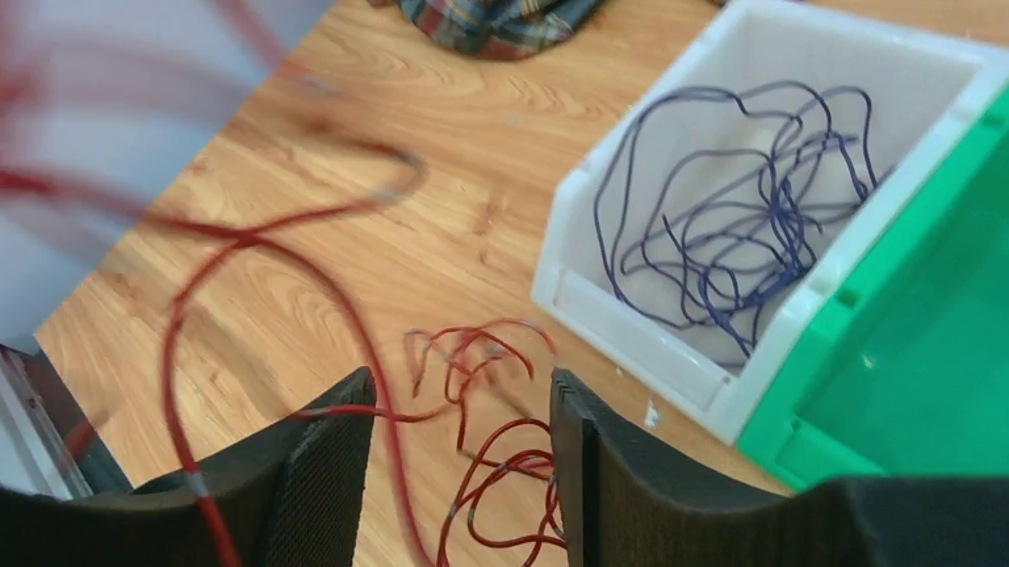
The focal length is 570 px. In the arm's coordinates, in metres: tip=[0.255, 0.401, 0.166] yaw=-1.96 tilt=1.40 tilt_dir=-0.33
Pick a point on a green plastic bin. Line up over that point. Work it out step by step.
Green plastic bin: at (907, 394)
Spot straight below the gripper: (581, 500)
Error right in the picture: about 0.147 m
Error up in the picture: about 0.034 m
Picture right, in the arm's axes = (cos(yaw), sin(yaw)) = (cos(-1.96), sin(-1.96)) = (-0.379, -0.925)
Picture up, in the arm's axes = (-sin(yaw), cos(yaw)) = (0.925, -0.379)
Move = error right * picture right + error up * picture up = 0.147 * (-0.379, -0.925) + 0.034 * (0.925, -0.379) = (-0.024, -0.149) m
Goal = tip + move = (0.255, 0.401) + (-0.024, -0.149) = (0.231, 0.252) m
Distance to move = sqrt((-0.024)^2 + (-0.149)^2) = 0.151 m
Lined up to begin with (within 0.02 m)? 0.151 >= 0.02, so no
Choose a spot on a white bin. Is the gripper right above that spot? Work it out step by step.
White bin: at (930, 78)
Spot straight below the gripper: (581, 500)
Error right in the picture: about 0.174 m
Error up in the picture: about 0.144 m
Picture right, in the arm's axes = (cos(yaw), sin(yaw)) = (cos(-1.96), sin(-1.96)) = (-0.379, -0.925)
Picture up, in the arm's axes = (-sin(yaw), cos(yaw)) = (0.925, -0.379)
Move = error right * picture right + error up * picture up = 0.174 * (-0.379, -0.925) + 0.144 * (0.925, -0.379) = (0.067, -0.216) m
Goal = tip + move = (0.255, 0.401) + (0.067, -0.216) = (0.322, 0.185) m
Distance to move = sqrt(0.067^2 + (-0.216)^2) = 0.226 m
Lined up (within 0.02 m)? 0.226 >= 0.02, so no
